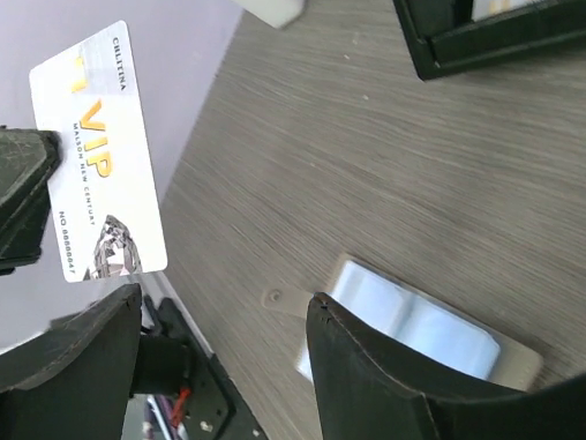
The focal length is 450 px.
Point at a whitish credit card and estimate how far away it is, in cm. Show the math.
Pixel: (83, 89)
Edges: (76, 45), (116, 275)
Apparent size = √((116 − 76)² + (275 − 45)²) = 233 px
True size ≈ 8.2 cm
Distance = focal length × true size ÷ apparent size = 450 × 8.2 ÷ 233 = 15.8 cm
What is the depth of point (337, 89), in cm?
40.8
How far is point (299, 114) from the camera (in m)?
0.45
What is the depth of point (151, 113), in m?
0.66
